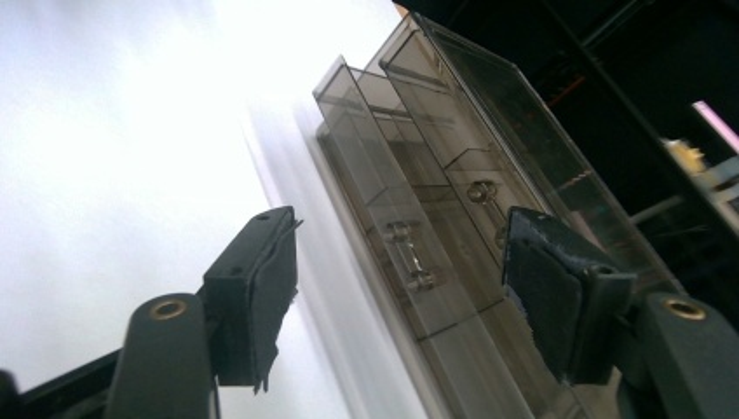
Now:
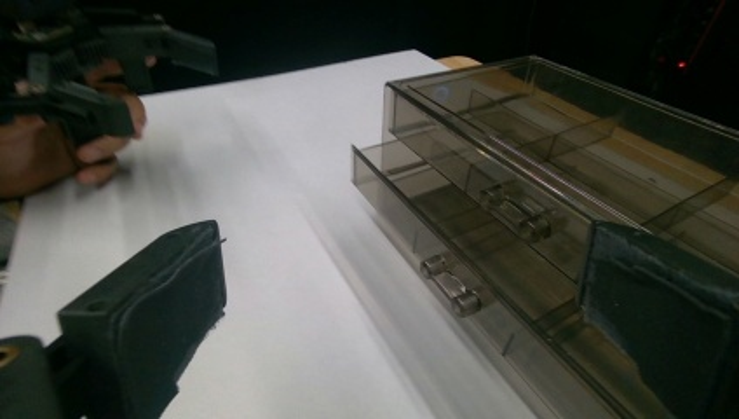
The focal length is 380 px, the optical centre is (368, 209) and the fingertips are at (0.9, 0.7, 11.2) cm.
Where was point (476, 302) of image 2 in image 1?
[430, 281]
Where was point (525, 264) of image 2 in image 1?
[464, 240]
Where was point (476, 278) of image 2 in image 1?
[438, 257]
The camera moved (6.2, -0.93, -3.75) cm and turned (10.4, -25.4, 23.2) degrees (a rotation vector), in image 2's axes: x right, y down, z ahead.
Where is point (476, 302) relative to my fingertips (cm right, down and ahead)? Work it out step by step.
Match in image 1: (430, 281)
Lens distortion: small
Corrected for the turn = (430, 281) rotated by (-10.4, 25.4, -23.2) degrees = (685, 300)
Disparity in x = 685 - 476 = 209 px
Pixels from centre = 685 - 368 = 317 px
Depth = (focal length * move right - pixels from centre * move ahead) / disparity = (380 * 6.2 - 317 * (-3.75)) / 209 = (2356 - (-1188.75)) / 209 = 3544.75 / 209 = 17.0 cm
Right of the camera = (x - centre x) * depth / focal length = (476 - 368) * 17.0 / 380 = 4.8 cm
Down from the camera = (y - centre y) * depth / focal length = (302 - 209) * 17.0 / 380 = 4.2 cm
From the fingertips = (right, down, depth) - fingertips = (4.8, 4.2, 17.0) - (0.9, 0.7, 11.2) = (3.9, 3.5, 5.8) cm
Is that point where the fingertips would close? no
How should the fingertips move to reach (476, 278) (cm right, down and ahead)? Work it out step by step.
Match in image 1: (438, 257)
Lens distortion: small
Corrected for the turn = (438, 257) rotated by (-10.4, 25.4, -23.2) degrees = (680, 267)
Disparity in x = 680 - 476 = 204 px
Pixels from centre = 680 - 368 = 312 px
Depth = (focal length * move right - pixels from centre * move ahead) / disparity = (380 * 6.2 - 312 * (-3.75)) / 204 = (2356 - (-1170)) / 204 = 3526 / 204 = 17.3 cm
Right of the camera = (x - centre x) * depth / focal length = (476 - 368) * 17.3 / 380 = 4.9 cm
Down from the camera = (y - centre y) * depth / focal length = (278 - 209) * 17.3 / 380 = 3.1 cm
From the fingertips = (right, down, depth) - fingertips = (4.9, 3.1, 17.3) - (0.9, 0.7, 11.2) = (4.0, 2.4, 6.1) cm
Is that point where the fingertips would close? no
